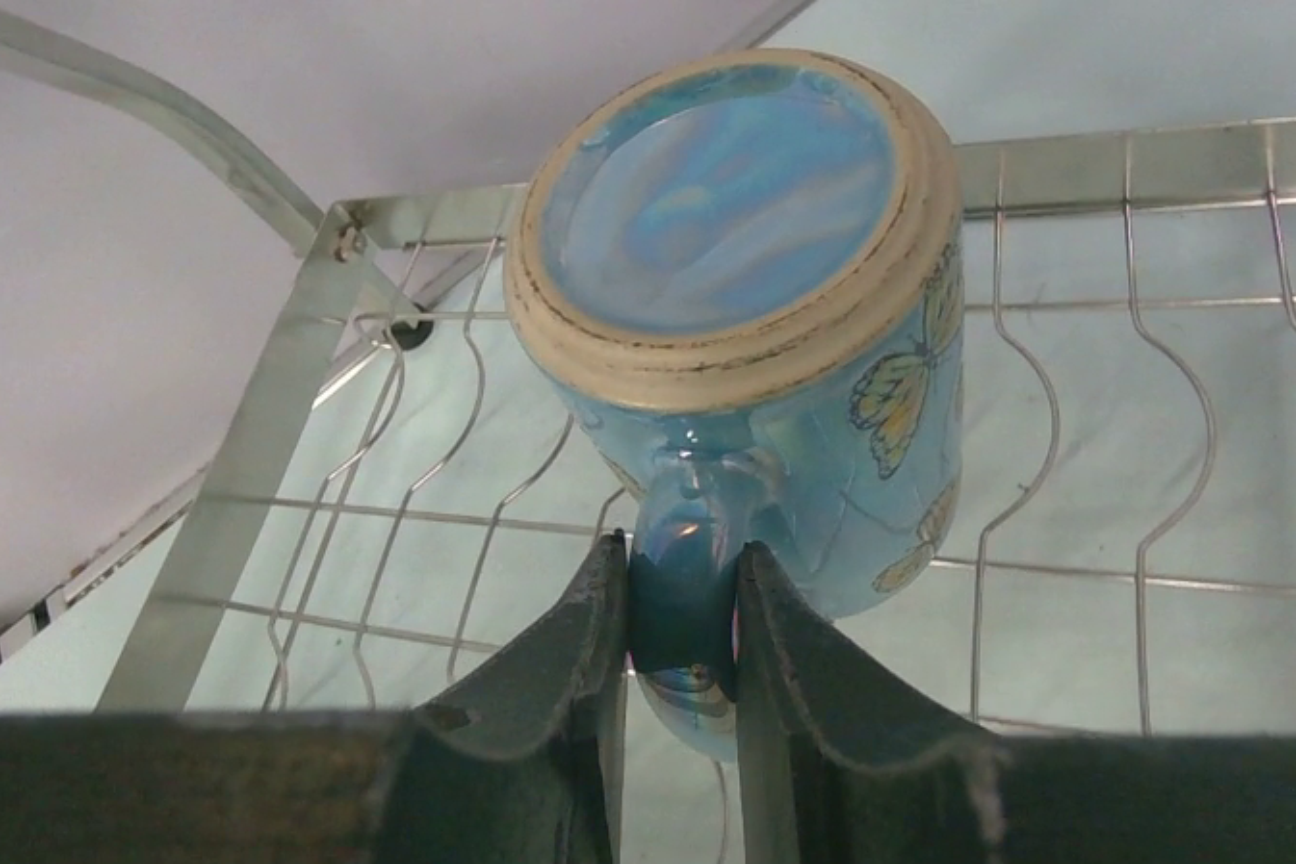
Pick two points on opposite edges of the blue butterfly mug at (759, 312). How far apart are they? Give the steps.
Actual size: about 11.7 cm
Opposite edges: (674, 69), (864, 608)
Size in the image = sqrt((864 - 674)^2 + (608 - 69)^2) = 572 px
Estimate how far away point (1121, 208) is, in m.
0.26
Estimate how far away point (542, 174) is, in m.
0.16
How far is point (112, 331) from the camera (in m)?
0.39
